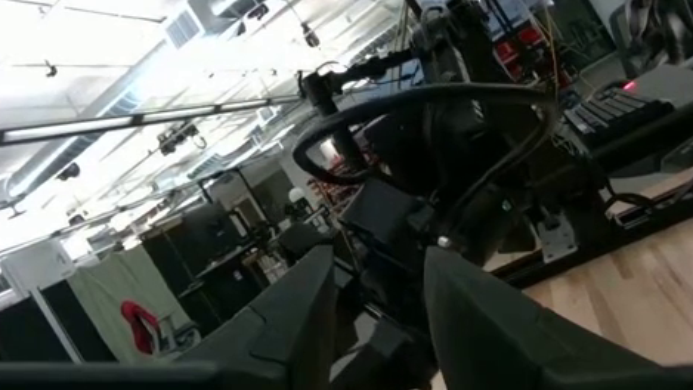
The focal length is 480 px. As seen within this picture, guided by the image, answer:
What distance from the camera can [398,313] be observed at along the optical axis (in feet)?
0.908

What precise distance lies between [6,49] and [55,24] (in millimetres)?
379

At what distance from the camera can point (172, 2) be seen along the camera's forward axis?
3909 mm

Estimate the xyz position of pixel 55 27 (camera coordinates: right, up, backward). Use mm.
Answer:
(-2139, 1232, -3403)

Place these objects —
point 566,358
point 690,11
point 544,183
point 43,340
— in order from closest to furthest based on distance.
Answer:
point 566,358 < point 544,183 < point 690,11 < point 43,340

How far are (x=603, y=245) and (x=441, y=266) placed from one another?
0.710 m

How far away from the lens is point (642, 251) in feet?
2.120

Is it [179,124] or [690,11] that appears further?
[179,124]

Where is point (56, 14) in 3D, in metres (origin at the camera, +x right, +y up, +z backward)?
(-2.067, 1.292, -3.303)

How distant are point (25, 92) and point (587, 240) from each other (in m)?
4.378

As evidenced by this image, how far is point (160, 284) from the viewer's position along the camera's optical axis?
4481 millimetres

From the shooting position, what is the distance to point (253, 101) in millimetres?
5251

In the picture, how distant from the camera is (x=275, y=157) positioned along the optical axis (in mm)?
5231

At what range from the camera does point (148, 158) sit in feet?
16.555

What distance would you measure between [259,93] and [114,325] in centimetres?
274.9

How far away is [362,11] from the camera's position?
16.667 feet

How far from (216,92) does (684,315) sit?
197.67 inches

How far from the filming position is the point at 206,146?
5249 millimetres

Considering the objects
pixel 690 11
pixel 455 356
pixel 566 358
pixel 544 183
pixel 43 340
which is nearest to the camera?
pixel 566 358

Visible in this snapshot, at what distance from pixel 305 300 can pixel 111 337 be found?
473.5 centimetres

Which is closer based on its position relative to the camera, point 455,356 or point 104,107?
point 455,356

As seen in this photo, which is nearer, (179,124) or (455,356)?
(455,356)

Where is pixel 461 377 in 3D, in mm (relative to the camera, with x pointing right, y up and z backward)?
(20, -32, -84)
